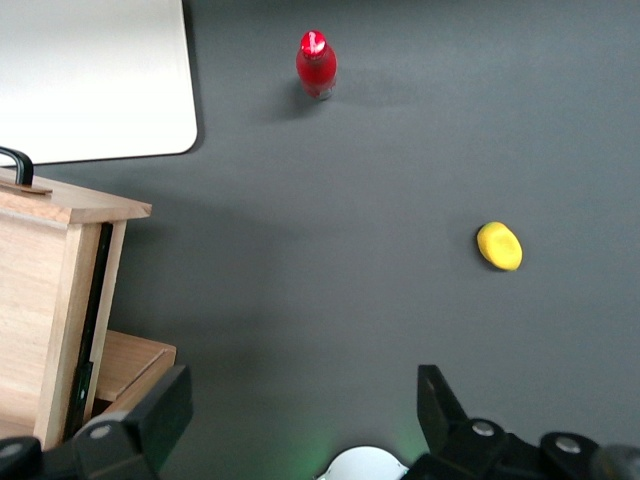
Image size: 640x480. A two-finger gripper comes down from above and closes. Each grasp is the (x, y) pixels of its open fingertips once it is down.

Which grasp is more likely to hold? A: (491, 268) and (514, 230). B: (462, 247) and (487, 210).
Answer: A

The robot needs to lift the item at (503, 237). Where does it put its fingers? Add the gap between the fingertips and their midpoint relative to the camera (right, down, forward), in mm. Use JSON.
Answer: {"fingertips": [[469, 248], [522, 241]], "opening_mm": 86, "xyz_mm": [280, 8, 626]}

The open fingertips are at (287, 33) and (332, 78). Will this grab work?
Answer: Yes

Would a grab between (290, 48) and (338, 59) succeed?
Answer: Yes

